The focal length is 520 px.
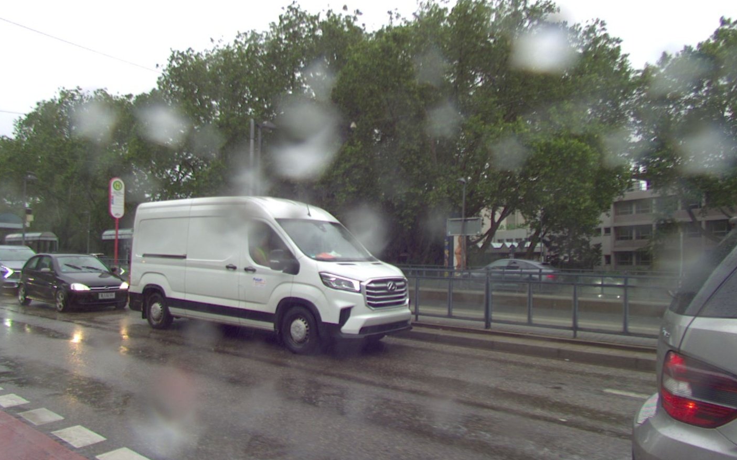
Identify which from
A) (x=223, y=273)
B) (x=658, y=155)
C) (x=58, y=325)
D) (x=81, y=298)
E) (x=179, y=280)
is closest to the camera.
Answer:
(x=223, y=273)

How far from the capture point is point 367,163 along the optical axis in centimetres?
3632

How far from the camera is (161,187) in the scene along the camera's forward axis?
52427 millimetres

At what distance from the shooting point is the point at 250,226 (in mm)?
8376

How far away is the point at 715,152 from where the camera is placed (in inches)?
1704

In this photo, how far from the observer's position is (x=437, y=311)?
9.94 meters

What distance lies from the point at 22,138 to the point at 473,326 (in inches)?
3138

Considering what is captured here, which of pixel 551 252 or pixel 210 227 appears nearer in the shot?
pixel 210 227

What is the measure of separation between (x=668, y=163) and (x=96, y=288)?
1767 inches

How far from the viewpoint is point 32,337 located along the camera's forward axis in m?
8.16

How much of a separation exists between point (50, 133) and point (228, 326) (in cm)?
6841

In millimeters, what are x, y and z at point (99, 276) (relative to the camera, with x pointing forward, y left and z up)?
(12129, 6503, -1093)

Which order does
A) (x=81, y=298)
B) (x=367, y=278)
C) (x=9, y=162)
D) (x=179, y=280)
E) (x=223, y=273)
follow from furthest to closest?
1. (x=9, y=162)
2. (x=81, y=298)
3. (x=179, y=280)
4. (x=223, y=273)
5. (x=367, y=278)

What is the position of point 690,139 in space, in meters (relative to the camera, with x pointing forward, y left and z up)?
(43.71, -25.12, 6.90)

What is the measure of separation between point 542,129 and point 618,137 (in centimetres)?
472

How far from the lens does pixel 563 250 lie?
68965 mm

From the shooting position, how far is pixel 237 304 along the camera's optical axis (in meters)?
8.20

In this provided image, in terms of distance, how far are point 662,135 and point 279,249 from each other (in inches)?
1758

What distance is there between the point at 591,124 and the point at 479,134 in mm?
6784

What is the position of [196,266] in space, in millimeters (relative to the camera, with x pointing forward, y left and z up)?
(8909, 3016, -631)

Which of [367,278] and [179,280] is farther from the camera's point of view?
[179,280]

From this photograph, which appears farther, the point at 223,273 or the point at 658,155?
the point at 658,155

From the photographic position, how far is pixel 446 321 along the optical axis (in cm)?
971
